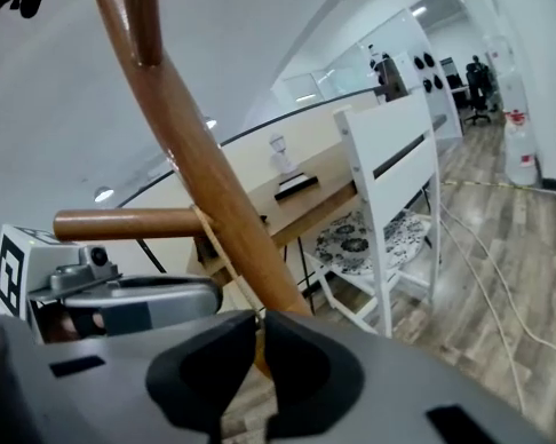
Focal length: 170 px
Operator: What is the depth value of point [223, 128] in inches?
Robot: 197.6 inches
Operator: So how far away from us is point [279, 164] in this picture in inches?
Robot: 33.2 inches
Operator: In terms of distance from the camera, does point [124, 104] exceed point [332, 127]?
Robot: yep
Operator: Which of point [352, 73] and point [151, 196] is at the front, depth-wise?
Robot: point [151, 196]
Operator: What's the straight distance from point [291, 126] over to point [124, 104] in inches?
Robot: 147.0 inches
